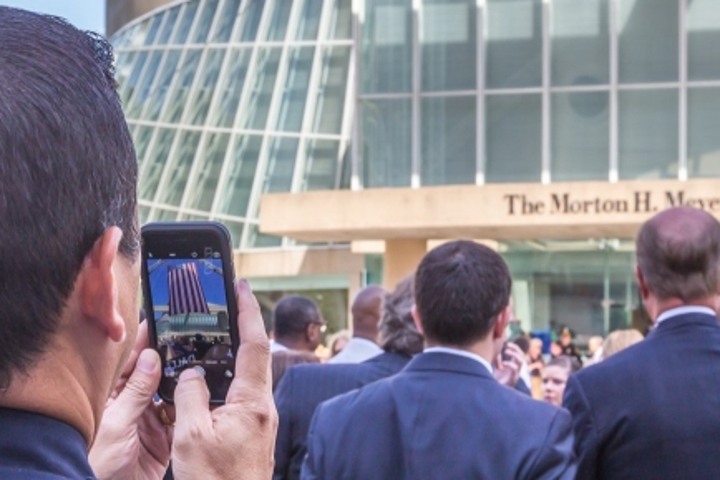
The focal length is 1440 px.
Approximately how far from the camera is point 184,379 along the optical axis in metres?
1.72

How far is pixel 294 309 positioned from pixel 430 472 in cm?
363

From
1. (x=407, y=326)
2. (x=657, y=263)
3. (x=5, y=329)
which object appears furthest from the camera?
(x=407, y=326)

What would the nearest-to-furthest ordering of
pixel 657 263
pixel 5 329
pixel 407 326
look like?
pixel 5 329, pixel 657 263, pixel 407 326

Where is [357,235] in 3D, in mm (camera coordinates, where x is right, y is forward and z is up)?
(-57, 27295, 89)

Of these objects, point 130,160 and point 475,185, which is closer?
point 130,160

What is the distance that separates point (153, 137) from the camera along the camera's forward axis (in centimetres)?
3324

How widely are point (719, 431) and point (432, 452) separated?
89 cm

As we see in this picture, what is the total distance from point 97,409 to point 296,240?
28100 millimetres

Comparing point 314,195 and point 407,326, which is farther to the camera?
point 314,195

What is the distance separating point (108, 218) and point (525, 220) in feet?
82.6

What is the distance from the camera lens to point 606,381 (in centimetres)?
450

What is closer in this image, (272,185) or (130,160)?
(130,160)

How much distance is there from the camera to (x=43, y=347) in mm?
1313

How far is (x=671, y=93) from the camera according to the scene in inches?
1045

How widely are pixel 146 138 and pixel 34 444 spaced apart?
3257 cm

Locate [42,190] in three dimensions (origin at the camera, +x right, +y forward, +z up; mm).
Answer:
(-286, 1282, 45)

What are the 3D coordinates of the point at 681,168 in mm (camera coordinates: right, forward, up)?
(5750, 26445, 1267)

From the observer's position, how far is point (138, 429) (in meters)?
1.89

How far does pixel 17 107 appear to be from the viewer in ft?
4.22

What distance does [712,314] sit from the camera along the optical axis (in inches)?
179

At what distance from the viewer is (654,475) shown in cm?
441

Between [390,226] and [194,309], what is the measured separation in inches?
978
